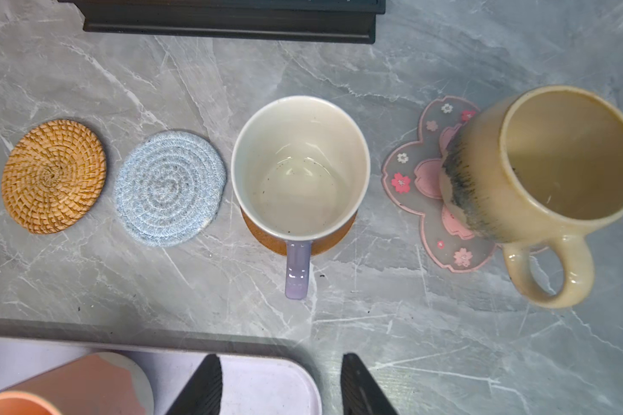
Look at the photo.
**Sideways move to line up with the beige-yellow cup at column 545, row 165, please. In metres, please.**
My estimate is 0.216 m right.

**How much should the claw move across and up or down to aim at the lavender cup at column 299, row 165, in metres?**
Go 0.020 m right and 0.001 m up.

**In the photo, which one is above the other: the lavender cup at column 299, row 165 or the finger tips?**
The lavender cup at column 299, row 165 appears above the finger tips in the photo.

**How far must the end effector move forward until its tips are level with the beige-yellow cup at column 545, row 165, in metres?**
Roughly 0.155 m ahead of the tips.

